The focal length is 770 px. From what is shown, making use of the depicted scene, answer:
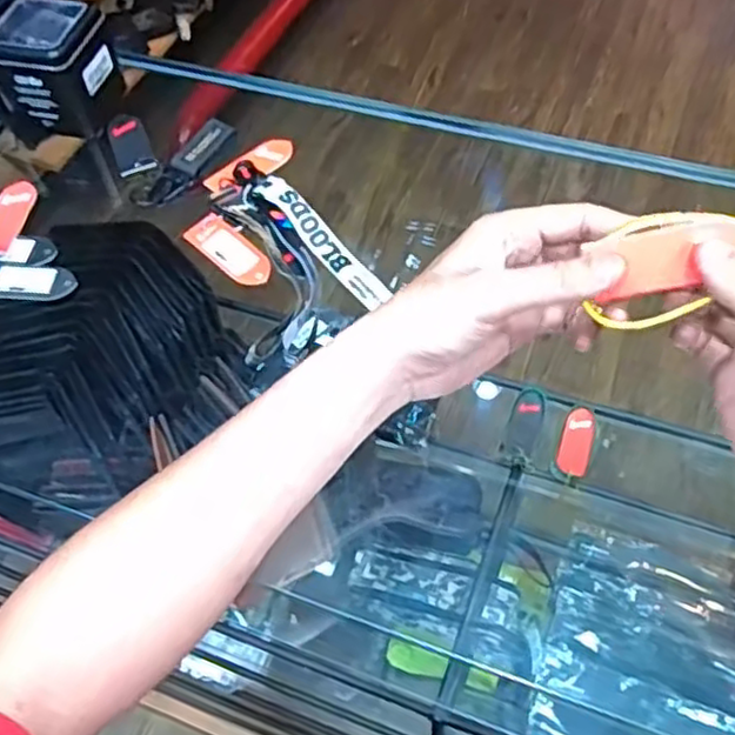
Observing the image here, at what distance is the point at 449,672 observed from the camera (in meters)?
0.997

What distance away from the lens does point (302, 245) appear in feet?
1.777

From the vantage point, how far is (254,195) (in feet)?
1.847

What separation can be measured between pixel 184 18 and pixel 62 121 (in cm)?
180.6

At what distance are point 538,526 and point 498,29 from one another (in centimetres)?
209.1

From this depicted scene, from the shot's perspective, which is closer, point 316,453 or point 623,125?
point 316,453

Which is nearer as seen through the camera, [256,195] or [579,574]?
[256,195]

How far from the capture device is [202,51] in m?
2.280

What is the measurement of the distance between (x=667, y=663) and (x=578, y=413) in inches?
15.55

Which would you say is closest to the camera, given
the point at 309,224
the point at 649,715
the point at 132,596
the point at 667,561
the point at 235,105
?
the point at 132,596

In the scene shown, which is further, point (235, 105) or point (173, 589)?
point (235, 105)

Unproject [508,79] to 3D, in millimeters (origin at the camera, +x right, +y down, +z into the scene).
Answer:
(457, -933, 2503)

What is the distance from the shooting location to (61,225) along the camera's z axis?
0.842m

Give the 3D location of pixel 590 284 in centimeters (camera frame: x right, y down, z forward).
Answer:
(10.0, -3.7, 34.6)

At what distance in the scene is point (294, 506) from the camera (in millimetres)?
393

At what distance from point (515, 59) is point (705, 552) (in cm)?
200.3

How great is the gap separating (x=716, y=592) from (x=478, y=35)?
2190 millimetres

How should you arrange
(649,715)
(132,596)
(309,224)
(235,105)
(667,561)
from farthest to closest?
(235,105) → (667,561) → (649,715) → (309,224) → (132,596)

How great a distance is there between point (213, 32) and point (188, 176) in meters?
1.960

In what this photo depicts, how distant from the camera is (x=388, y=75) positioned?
2494mm

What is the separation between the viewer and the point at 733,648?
0.948 metres

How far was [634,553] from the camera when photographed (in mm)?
1033

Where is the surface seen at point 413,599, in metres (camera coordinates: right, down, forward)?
(0.056, 0.283, 0.945)
